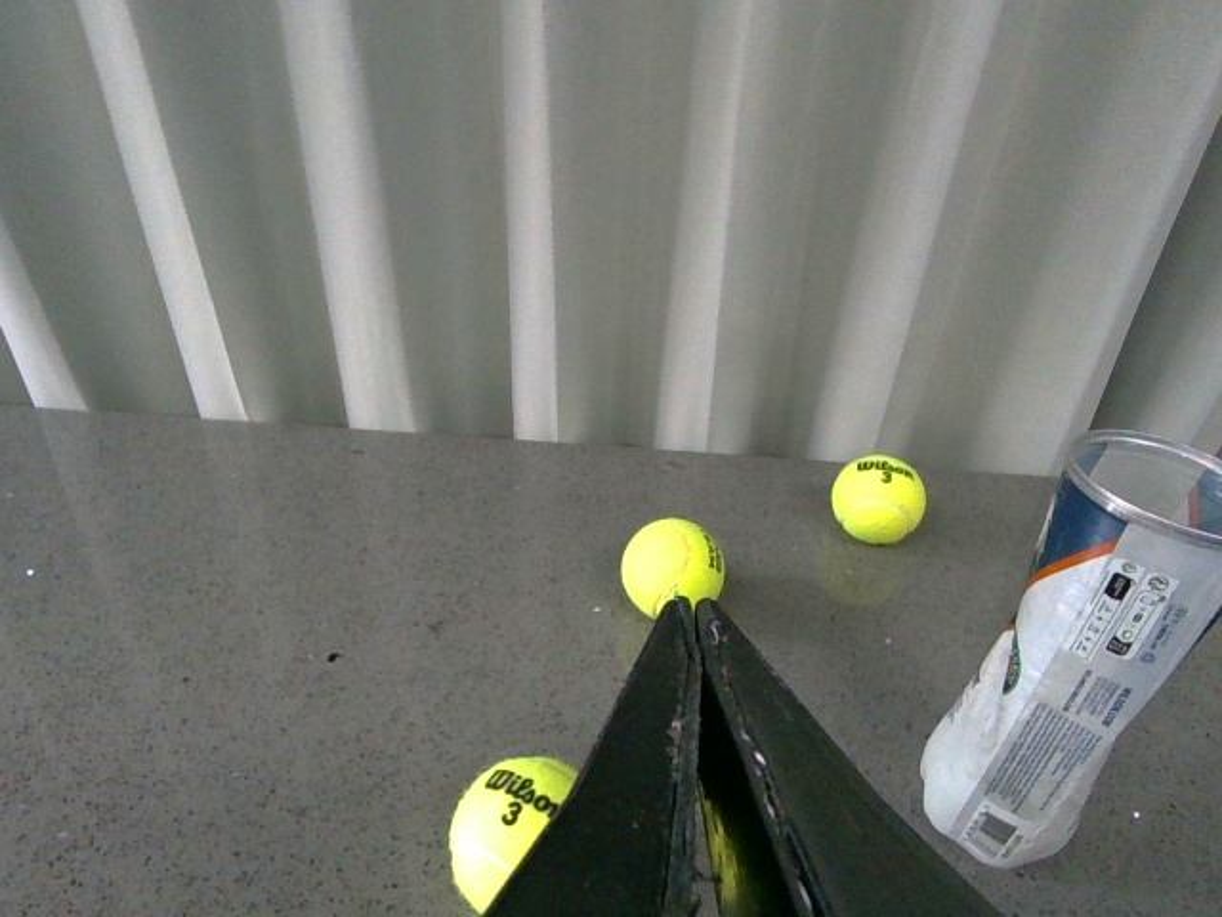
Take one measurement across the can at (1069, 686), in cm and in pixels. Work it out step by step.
Physical size: about 21.4 cm
Edge pixels: (985, 861), (1187, 446)
Size in pixels = sqrt((1187 - 985)^2 + (861 - 446)^2) = 462 px
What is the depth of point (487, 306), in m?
0.667
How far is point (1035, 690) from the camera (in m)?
0.313
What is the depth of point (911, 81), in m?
0.543
